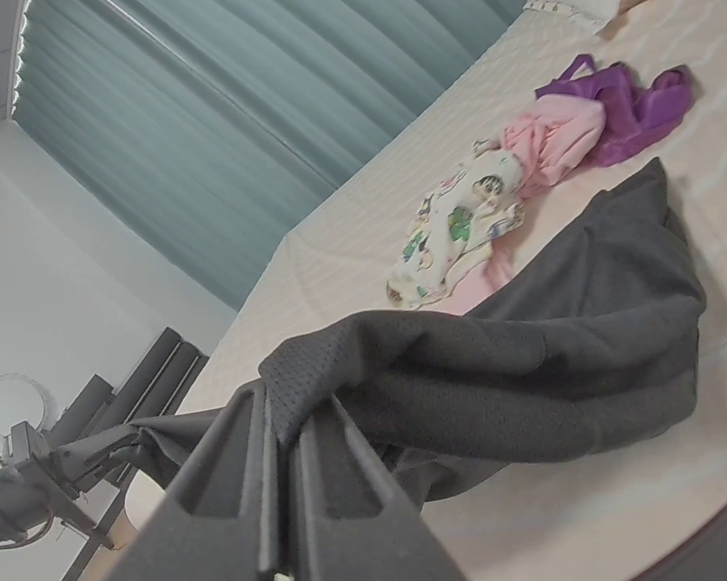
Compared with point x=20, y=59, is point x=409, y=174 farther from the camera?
Nope
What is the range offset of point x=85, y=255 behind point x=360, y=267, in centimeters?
Around 133 centimetres
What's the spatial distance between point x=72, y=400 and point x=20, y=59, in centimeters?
Around 272 centimetres
